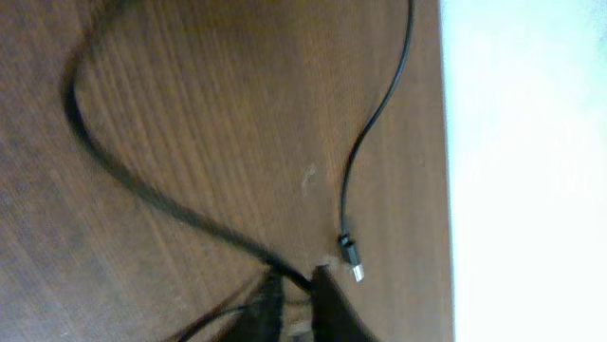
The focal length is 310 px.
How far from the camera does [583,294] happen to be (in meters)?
0.249

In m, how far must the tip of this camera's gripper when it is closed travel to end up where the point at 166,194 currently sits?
0.086

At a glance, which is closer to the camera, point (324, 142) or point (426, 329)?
point (324, 142)

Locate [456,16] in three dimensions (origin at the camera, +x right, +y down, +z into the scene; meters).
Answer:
(0.120, -0.121, 0.239)

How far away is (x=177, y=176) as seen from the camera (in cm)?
14.8

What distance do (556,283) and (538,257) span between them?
0.025 m

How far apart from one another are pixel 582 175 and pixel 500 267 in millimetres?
120

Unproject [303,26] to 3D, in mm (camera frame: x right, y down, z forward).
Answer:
(0, -83, 174)

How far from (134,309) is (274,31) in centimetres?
15.6

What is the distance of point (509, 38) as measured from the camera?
8.62 inches

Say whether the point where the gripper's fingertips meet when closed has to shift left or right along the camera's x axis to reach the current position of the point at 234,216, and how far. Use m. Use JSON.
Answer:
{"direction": "left", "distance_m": 0.037}

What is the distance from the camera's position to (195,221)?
15.7cm

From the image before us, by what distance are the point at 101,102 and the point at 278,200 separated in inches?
3.99

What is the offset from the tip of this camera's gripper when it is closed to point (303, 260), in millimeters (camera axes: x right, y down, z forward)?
(0, 26, 110)

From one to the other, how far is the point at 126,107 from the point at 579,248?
1.060 ft

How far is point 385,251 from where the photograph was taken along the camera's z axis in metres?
0.258

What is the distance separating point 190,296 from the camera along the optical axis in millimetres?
162

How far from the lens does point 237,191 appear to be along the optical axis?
6.63 inches

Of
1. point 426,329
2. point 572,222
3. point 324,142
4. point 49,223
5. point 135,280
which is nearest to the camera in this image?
point 49,223

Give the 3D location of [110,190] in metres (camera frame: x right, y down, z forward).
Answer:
(-0.084, 0.008, 0.133)

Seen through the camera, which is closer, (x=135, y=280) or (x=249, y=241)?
(x=135, y=280)

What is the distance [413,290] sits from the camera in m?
0.296

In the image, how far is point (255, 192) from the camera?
0.574ft

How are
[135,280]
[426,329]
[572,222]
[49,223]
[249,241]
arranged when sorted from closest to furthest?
[49,223] → [135,280] → [249,241] → [572,222] → [426,329]

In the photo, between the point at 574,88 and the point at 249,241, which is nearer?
the point at 249,241

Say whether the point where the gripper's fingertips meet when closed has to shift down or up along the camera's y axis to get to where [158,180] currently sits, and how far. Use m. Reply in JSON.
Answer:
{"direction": "up", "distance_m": 0.029}

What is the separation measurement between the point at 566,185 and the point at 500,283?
4.97 inches
